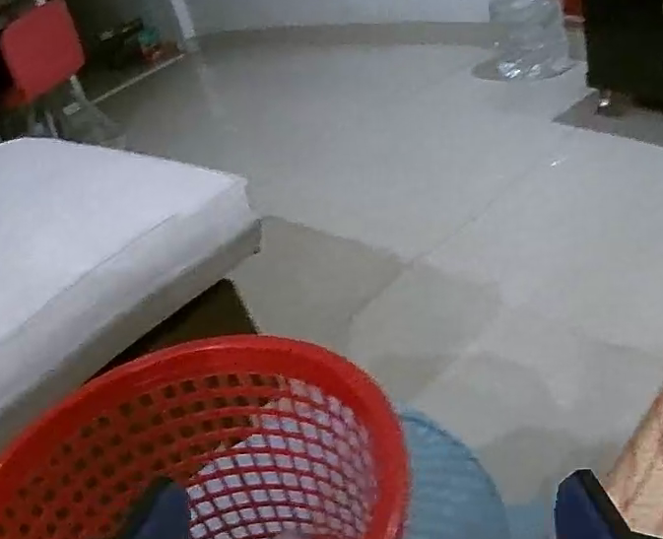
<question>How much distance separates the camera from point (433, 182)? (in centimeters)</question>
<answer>Around 134.4 cm.</answer>
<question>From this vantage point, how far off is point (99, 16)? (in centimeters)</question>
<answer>418.7 cm or so.</answer>
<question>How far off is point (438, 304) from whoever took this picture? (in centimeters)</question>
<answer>Around 100.3 cm.</answer>
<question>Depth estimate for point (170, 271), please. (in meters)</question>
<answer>Looks like 0.531 m.</answer>
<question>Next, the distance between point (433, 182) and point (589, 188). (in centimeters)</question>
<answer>Around 34.9 cm.</answer>
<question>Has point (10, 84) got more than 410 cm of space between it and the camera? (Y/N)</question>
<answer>N</answer>
